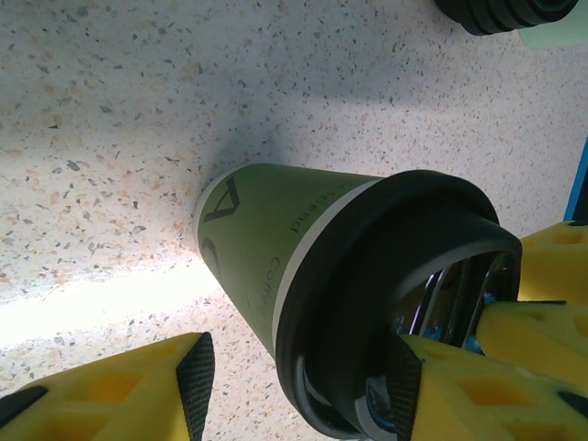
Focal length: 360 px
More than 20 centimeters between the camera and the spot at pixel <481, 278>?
no
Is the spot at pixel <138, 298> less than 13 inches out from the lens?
yes
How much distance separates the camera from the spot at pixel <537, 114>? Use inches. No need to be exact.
14 inches
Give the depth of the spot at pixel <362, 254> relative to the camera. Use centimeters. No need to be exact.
9 centimeters
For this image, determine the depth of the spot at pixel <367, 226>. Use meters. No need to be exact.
0.09 meters
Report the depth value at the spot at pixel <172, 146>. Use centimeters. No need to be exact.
16 centimeters
